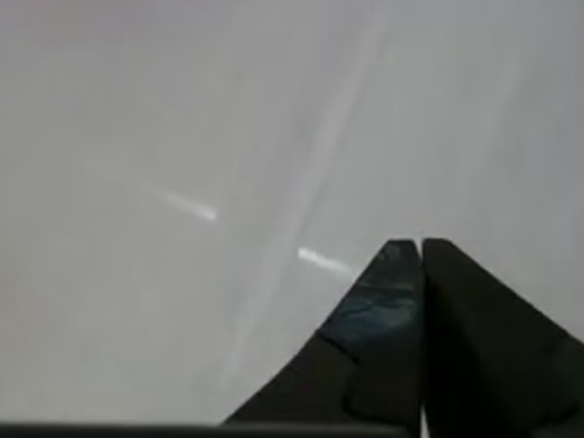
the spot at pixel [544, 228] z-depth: 264mm
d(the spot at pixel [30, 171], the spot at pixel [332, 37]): 131mm
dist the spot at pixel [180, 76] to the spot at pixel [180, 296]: 86mm
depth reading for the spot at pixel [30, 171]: 299mm
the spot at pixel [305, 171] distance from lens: 281mm
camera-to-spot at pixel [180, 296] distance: 284mm
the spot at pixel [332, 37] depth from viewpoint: 285mm
